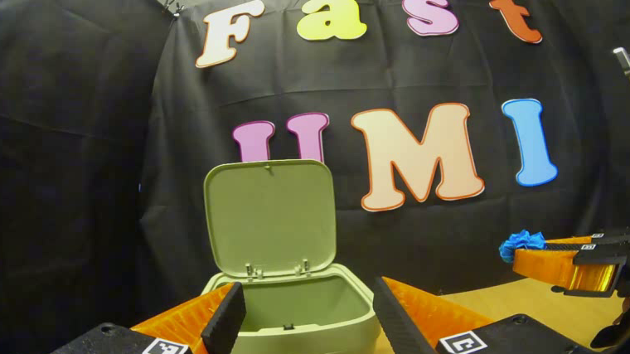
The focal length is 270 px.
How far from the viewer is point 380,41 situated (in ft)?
2.276

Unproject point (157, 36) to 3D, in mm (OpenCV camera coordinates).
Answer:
(-610, -616, 758)

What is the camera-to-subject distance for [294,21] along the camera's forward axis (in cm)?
74.6

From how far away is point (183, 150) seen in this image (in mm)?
805

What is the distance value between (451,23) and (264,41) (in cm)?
63.3

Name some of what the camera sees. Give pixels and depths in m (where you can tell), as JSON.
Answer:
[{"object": "paper", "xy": [521, 244]}, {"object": "green bin", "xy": [303, 350], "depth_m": 0.225}]

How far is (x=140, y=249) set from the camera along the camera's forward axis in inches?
28.47

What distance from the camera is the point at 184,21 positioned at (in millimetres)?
828

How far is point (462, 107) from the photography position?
24.88 inches

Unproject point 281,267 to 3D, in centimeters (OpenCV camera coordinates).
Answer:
(-5.1, 15.9, 38.6)

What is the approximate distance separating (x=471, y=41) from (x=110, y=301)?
1.430 metres

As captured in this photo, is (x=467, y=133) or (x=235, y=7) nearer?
(x=467, y=133)

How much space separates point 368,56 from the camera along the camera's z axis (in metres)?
0.698

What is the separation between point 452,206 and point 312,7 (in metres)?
0.849

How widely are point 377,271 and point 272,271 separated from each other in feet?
1.328

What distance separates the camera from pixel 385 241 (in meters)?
0.675

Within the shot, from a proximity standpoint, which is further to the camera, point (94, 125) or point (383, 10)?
point (383, 10)

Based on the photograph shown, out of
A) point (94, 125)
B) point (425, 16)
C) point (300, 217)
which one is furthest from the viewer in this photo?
point (425, 16)
